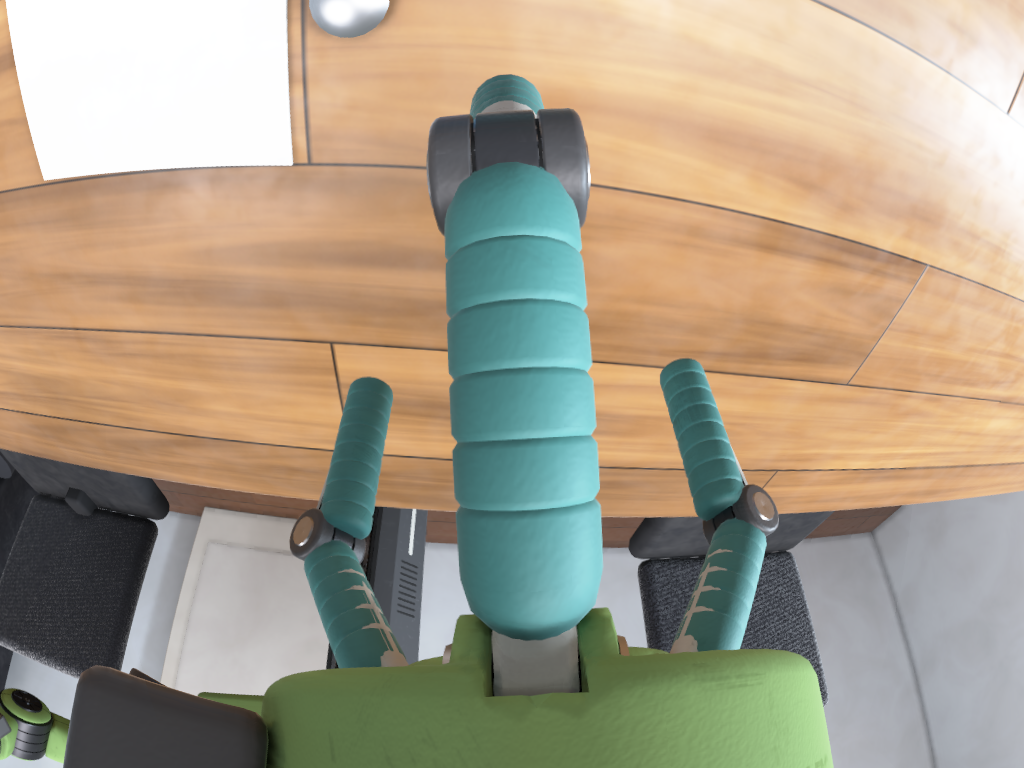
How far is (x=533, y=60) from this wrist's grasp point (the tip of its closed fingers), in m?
0.171

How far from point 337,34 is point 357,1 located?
0.021 metres

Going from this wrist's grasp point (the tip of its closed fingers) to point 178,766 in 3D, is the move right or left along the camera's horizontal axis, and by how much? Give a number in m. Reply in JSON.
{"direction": "left", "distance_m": 0.035}

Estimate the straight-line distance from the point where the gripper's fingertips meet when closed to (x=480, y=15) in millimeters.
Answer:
177

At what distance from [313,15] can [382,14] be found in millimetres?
34

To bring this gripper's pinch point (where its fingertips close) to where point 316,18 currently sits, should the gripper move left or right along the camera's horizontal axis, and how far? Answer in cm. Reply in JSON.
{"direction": "left", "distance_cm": 9.6}

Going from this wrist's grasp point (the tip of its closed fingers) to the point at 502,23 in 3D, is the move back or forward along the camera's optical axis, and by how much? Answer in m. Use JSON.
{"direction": "forward", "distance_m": 0.078}

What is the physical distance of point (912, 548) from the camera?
2179mm

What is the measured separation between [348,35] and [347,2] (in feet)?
0.059

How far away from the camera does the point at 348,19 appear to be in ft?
0.633

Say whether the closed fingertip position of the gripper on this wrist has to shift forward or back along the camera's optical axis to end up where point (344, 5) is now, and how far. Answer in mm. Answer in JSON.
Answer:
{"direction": "forward", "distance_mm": 56}

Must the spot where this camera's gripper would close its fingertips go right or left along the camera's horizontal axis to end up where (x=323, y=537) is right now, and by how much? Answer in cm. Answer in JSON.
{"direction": "left", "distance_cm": 4.8}

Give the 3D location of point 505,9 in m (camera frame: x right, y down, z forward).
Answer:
(-0.003, -0.180, 0.204)

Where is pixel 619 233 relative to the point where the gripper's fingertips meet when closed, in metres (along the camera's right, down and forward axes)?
(0.063, -0.074, 0.170)

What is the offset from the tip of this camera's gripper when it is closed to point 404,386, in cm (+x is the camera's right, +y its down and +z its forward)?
(-8.6, 2.0, 26.8)

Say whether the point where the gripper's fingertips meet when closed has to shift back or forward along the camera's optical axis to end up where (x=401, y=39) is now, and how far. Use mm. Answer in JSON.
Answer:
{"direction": "forward", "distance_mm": 81}

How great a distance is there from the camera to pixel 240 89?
0.720 feet

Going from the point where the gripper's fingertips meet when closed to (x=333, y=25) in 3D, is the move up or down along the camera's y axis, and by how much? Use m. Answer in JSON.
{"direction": "up", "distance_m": 0.152}

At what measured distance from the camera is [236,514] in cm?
206.7

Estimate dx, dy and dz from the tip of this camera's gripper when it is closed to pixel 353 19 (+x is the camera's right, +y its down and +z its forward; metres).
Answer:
(-0.077, -0.153, 0.062)
